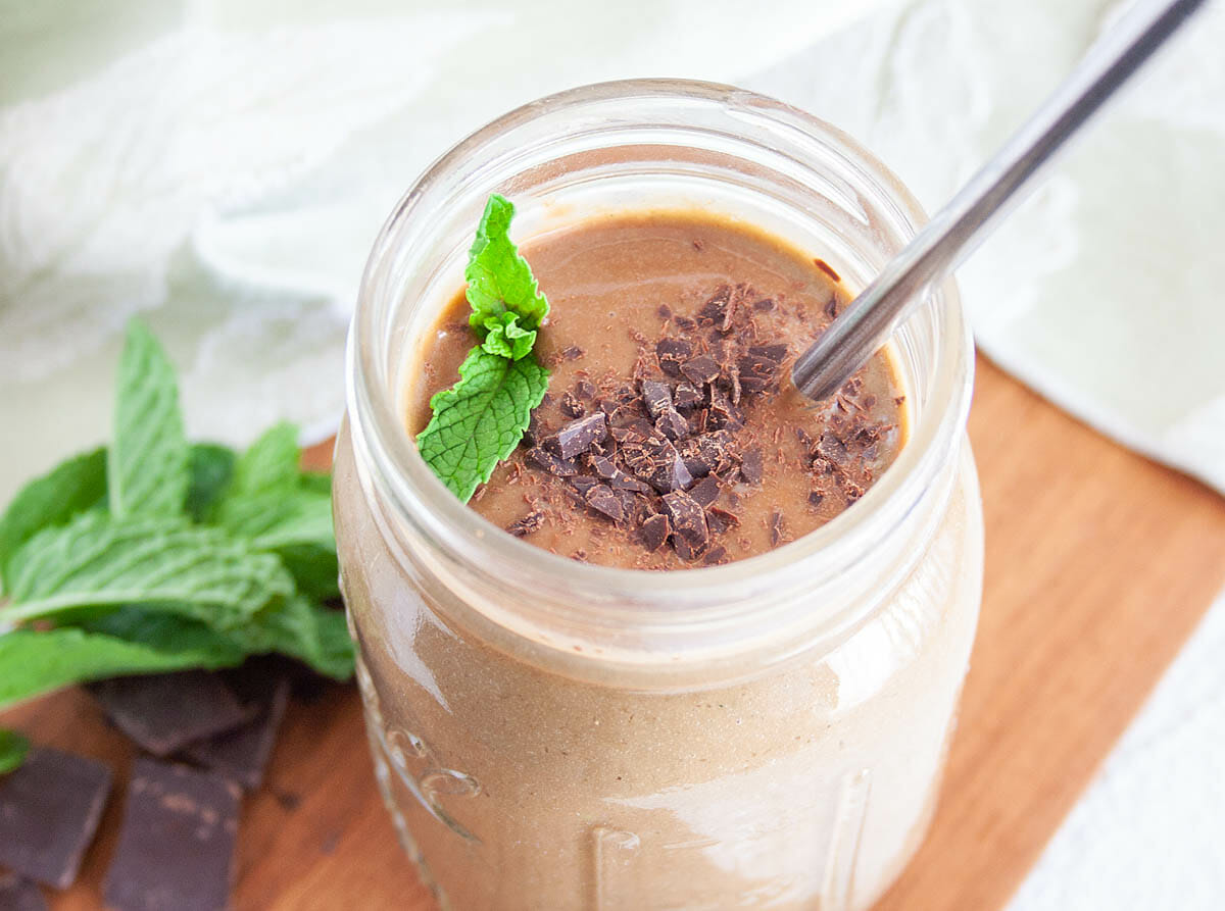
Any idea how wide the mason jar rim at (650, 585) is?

75 millimeters.

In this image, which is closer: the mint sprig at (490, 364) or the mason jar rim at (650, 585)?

The mason jar rim.

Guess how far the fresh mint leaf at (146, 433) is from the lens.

379 millimeters.

